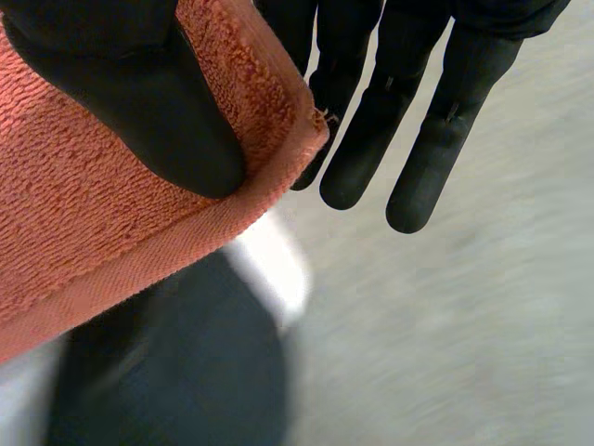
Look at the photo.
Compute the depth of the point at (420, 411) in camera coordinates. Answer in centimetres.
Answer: 71.4 centimetres
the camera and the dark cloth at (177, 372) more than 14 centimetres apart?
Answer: Yes
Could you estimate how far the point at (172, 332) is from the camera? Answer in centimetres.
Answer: 26.5 centimetres
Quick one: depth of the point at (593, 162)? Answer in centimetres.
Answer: 49.6 centimetres
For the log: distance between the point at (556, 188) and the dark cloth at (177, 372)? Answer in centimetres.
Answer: 54.9 centimetres
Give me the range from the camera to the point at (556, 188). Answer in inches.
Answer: 20.4 inches
